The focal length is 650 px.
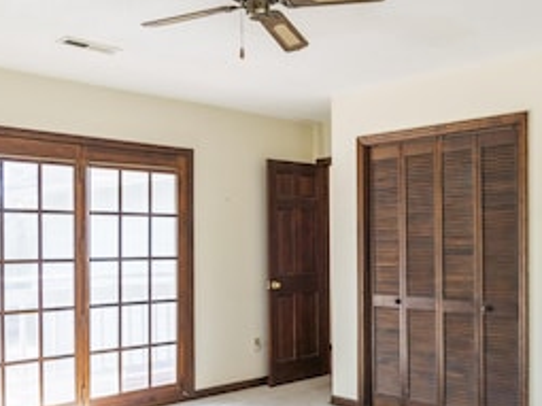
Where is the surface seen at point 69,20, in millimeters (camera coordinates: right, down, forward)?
(-1080, -970, 3715)

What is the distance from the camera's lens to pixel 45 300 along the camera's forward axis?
475 cm

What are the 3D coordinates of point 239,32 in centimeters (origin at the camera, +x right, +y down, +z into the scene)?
(-17, -95, 385)

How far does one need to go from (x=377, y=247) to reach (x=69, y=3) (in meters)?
2.79

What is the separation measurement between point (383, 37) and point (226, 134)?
2.33 m

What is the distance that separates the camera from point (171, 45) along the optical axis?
13.5ft

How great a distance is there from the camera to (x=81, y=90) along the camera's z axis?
16.7ft

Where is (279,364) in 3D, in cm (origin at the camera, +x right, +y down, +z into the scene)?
(9, 154, 605)

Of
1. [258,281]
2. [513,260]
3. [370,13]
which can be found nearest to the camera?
[370,13]

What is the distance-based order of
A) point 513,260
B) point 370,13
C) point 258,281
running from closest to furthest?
point 370,13
point 513,260
point 258,281

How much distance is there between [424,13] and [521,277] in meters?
1.77

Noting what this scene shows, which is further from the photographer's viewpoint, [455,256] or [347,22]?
[455,256]

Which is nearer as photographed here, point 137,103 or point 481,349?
point 481,349

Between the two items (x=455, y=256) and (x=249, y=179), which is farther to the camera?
(x=249, y=179)

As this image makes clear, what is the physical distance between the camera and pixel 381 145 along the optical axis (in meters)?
5.07

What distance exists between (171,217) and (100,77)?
1.27 m

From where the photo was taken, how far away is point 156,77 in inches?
194

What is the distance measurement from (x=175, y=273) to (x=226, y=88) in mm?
1587

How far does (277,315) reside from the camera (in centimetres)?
606

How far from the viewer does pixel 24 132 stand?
4.76m

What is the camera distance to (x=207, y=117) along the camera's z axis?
5.84 metres

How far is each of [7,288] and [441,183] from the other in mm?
3126

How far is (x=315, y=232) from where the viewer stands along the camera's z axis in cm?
646
